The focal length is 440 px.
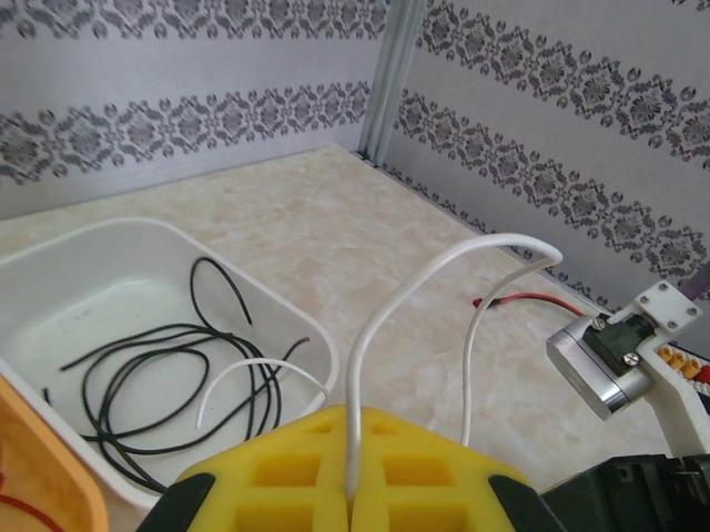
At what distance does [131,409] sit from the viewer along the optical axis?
0.310 meters

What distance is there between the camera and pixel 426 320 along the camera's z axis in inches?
17.69

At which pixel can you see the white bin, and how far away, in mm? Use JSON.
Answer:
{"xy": [67, 299], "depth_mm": 360}

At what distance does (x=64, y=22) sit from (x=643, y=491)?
0.522m

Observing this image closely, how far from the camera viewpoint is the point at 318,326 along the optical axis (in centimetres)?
32.4

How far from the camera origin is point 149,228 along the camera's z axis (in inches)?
14.87

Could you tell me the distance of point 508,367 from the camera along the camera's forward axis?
16.62 inches

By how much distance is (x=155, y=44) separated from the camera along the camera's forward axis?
0.447 m

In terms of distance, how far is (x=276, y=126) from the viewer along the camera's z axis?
2.042 feet

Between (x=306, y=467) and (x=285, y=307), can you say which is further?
(x=285, y=307)

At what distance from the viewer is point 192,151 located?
1.794 feet

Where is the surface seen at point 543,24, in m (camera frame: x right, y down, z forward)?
(0.244, -0.306, 0.540)

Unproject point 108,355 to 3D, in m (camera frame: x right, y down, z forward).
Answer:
(-0.187, 0.067, 0.339)

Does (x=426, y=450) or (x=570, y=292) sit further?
(x=570, y=292)

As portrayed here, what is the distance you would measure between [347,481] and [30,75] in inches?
18.80

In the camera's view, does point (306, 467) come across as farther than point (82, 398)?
No

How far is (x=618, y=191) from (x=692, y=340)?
0.209 m

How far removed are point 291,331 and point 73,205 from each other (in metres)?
0.313
